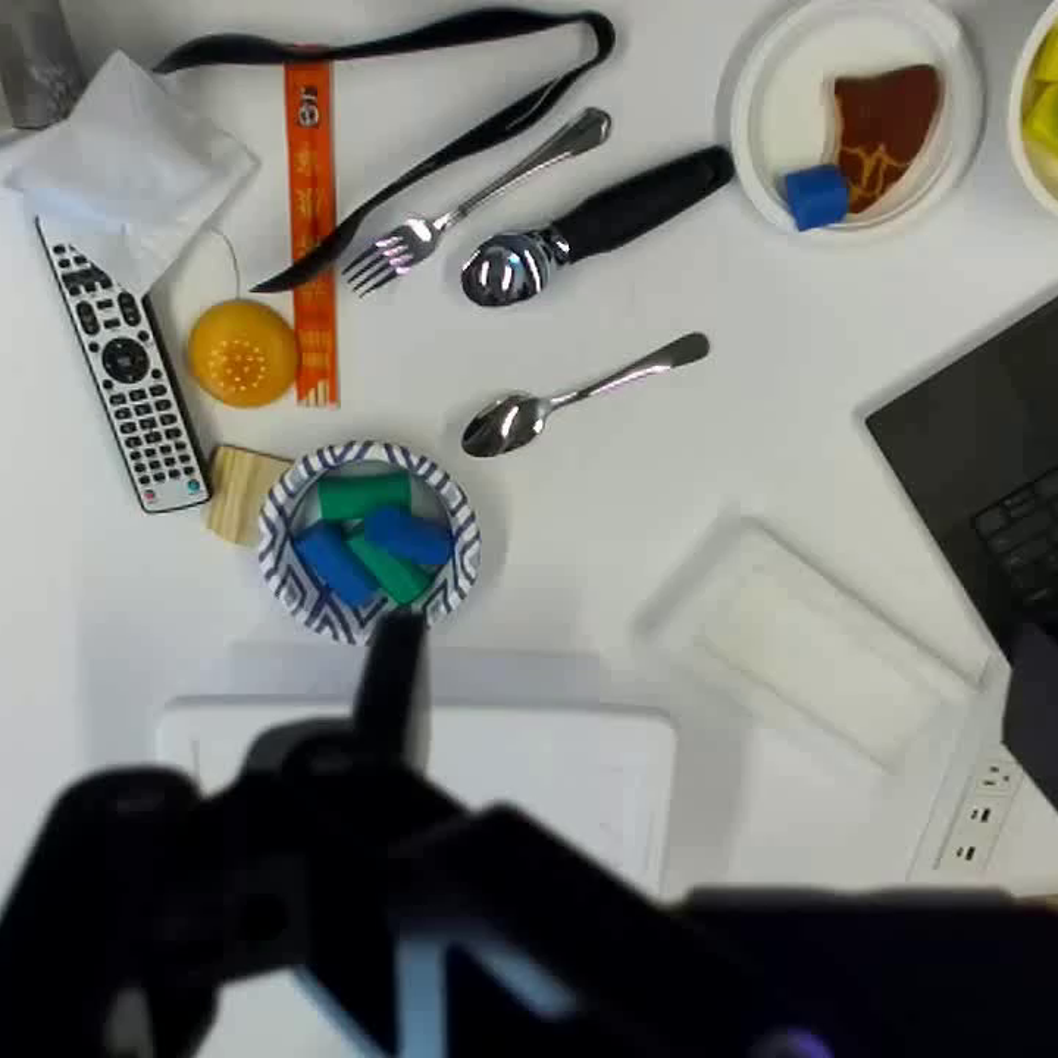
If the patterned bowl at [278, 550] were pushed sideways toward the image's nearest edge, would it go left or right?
left

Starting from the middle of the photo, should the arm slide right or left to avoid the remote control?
right

